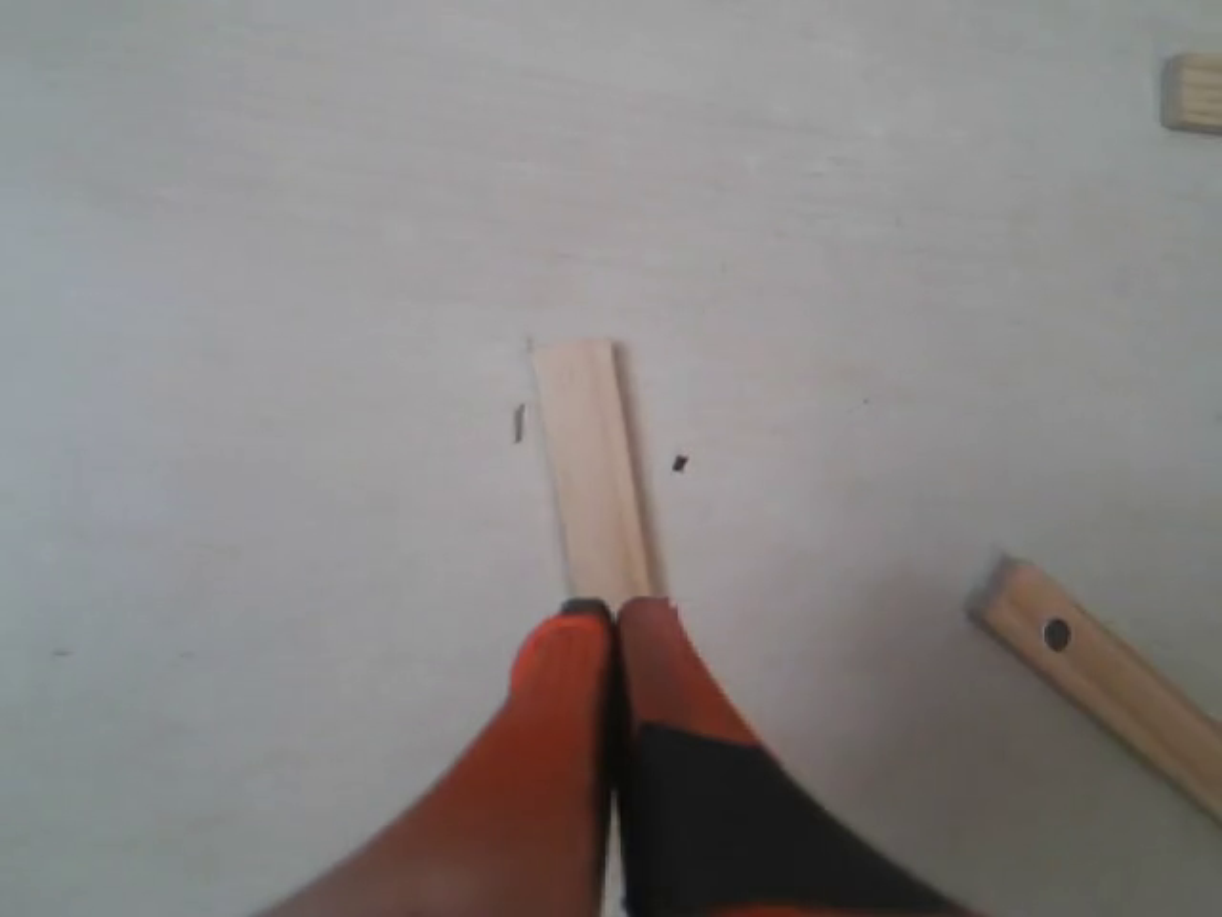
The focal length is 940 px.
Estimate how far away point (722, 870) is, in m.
0.064
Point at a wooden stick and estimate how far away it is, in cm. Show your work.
Pixel: (1024, 610)
Edge pixels: (1092, 713), (1139, 658)
Size in pixels = √((1139 - 1092)² + (713 - 658)²) = 72 px
Real size ≈ 1.8 cm
Depth = focal length × real size / size in pixels = 940 × 1.8 / 72 = 23.5 cm
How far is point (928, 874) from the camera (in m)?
0.222
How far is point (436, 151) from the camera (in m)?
0.207
